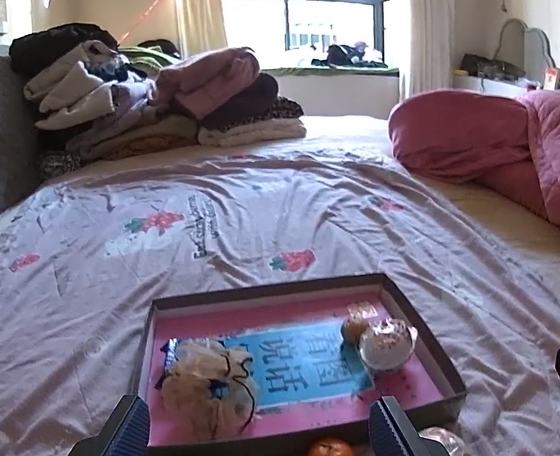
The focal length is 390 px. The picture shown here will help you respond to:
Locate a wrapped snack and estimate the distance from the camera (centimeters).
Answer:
(385, 344), 33.7 centimeters

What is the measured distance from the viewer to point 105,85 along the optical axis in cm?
123.5

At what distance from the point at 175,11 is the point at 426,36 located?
1.909 metres

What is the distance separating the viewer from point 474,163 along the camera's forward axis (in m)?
0.879

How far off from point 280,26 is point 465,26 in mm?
1652

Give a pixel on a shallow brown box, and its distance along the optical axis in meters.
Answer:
(445, 372), 0.338 meters

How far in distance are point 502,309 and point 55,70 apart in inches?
60.02

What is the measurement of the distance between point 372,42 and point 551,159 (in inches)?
127.08

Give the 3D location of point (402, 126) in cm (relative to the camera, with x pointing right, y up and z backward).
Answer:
(33.4, 28.7, -100.7)

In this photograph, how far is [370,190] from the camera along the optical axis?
32.63 inches

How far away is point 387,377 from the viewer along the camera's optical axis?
1.170ft

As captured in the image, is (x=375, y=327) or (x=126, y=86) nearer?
(x=375, y=327)

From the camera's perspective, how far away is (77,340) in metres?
0.420

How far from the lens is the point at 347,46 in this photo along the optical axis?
3135 mm

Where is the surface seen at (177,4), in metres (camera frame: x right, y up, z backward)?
(-0.681, 1.613, -2.354)

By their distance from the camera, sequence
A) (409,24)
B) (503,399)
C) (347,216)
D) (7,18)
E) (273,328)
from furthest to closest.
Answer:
(409,24), (7,18), (347,216), (273,328), (503,399)

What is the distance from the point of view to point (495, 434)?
282mm

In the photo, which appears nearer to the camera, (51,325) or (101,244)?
(51,325)

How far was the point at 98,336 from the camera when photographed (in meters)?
0.424

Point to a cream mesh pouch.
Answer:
[207,382]
